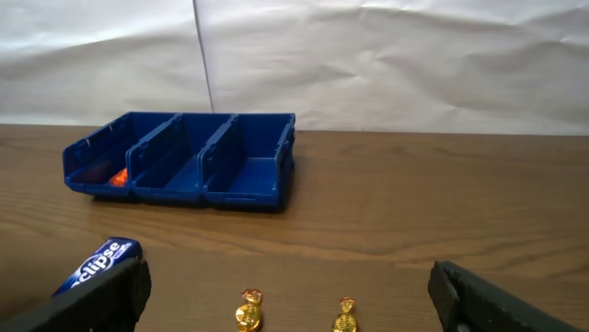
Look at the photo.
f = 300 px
Operator: Looking at a see-through print of this image from behind, is the gold candy at (248, 314) to the left or right of the blue mint pack at (121, 248)?
Robot: left
Operator: To keep a tool well away from the blue mint pack at (121, 248), on which side of the gold candy at (248, 314) should it wait, right or left in the image?
Robot: right
